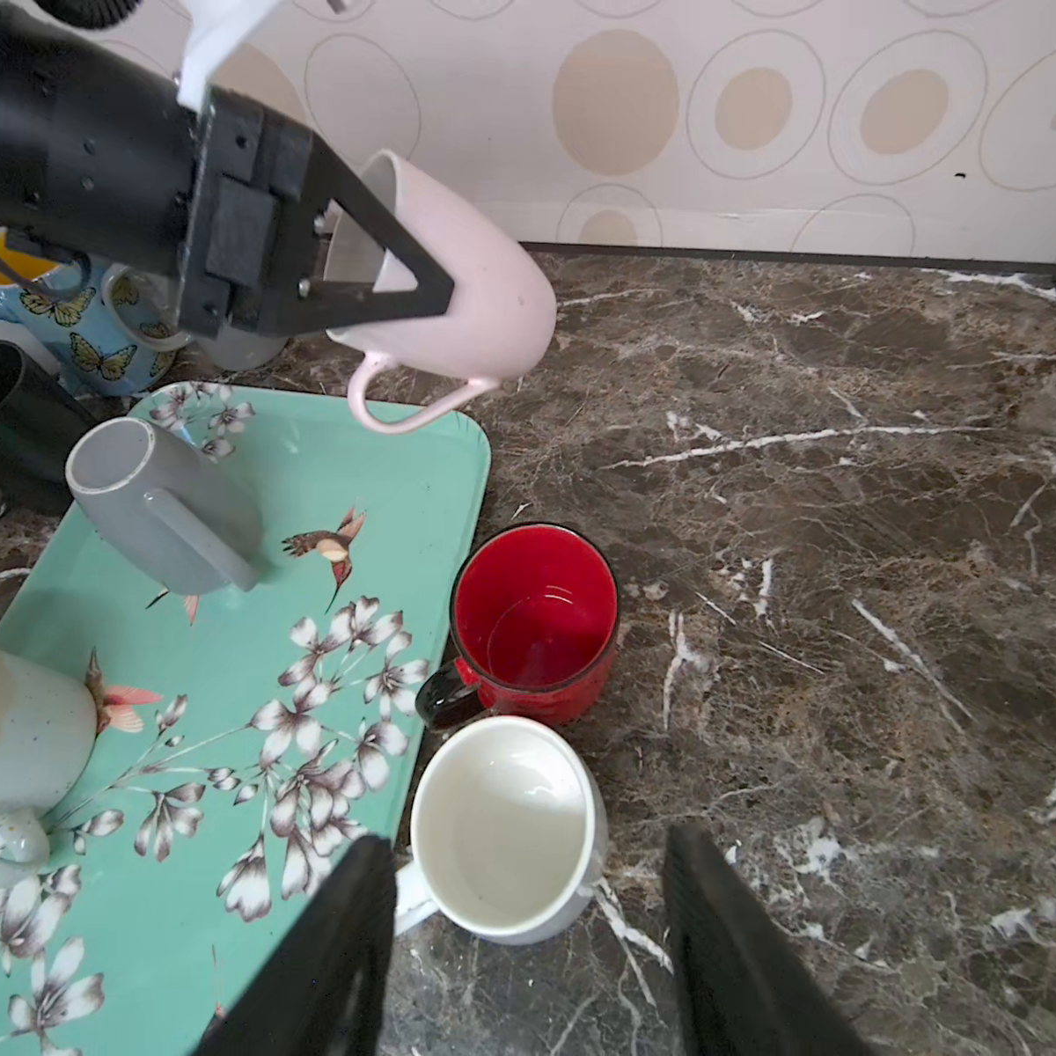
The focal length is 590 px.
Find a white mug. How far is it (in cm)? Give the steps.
Pixel: (509, 816)
Endpoints: (411, 821), (607, 839)
Apparent size = √((607 - 411)² + (839 - 821)²) = 197 px
Physical size ≈ 8.5 cm
Distance from the camera = focal length · physical size / apparent size = 590 · 8.5 / 197 = 25.5 cm
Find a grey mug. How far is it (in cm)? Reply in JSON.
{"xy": [164, 503], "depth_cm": 34.4}
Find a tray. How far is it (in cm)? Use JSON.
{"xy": [258, 742], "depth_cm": 36.2}
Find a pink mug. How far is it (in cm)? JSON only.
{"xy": [480, 342], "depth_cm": 28.6}
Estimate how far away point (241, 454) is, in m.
0.469
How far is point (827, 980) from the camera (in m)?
0.289
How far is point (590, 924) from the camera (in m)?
0.309
